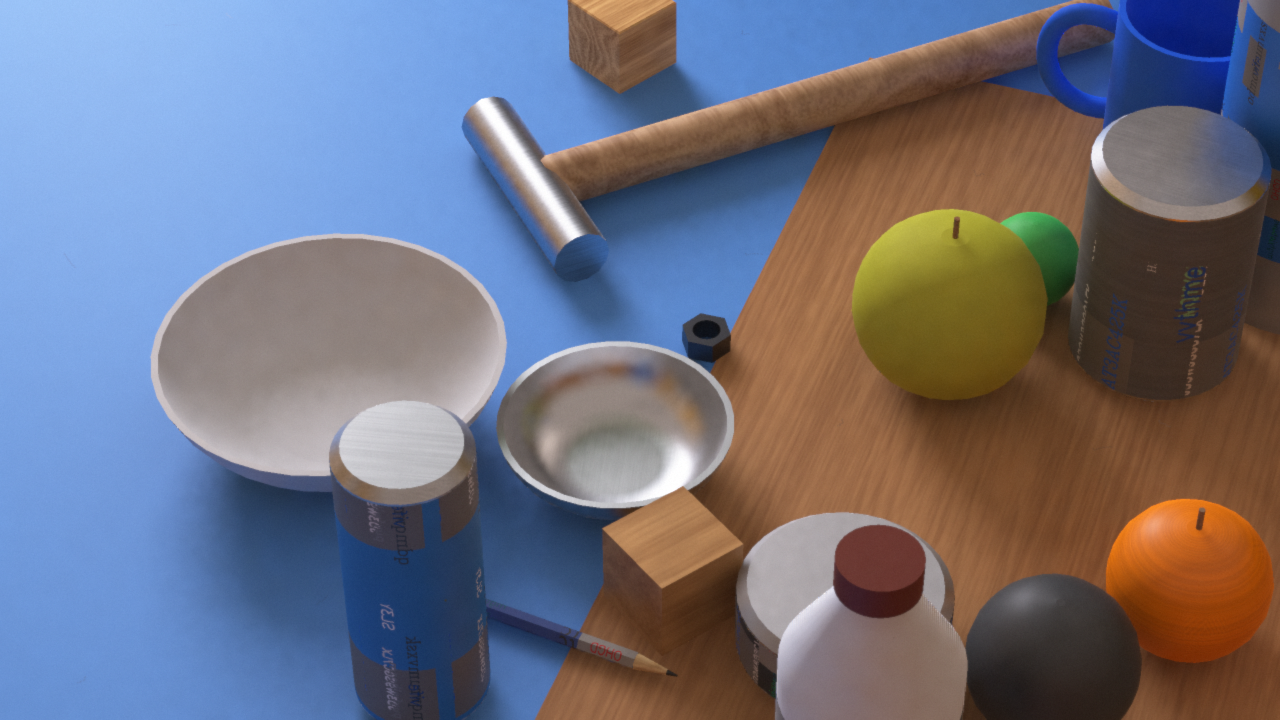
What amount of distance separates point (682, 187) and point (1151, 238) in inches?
10.17

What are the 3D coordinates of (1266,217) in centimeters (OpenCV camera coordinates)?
(26.9, -6.1, 123.0)

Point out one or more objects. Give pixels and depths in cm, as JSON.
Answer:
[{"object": "bowl", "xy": [614, 427], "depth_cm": 122.1}, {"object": "hammer", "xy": [732, 129], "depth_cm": 134.3}]

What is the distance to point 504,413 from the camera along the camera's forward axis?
1195 mm

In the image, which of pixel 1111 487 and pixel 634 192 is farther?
pixel 634 192

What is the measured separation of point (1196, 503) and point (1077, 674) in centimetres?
10.2

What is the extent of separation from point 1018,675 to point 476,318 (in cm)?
30.5

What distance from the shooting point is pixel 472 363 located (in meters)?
1.228

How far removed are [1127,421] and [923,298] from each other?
4.42 inches

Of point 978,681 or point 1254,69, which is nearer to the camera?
point 978,681

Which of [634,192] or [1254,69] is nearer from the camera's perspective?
[1254,69]

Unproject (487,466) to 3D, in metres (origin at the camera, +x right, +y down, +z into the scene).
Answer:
(-0.064, 0.045, 1.212)

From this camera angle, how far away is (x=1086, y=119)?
4.524ft

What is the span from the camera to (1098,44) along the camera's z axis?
1.413 metres

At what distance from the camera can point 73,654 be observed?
1.137m

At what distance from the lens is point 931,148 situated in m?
1.364

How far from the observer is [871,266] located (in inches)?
47.64

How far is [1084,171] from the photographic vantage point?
1.350 m
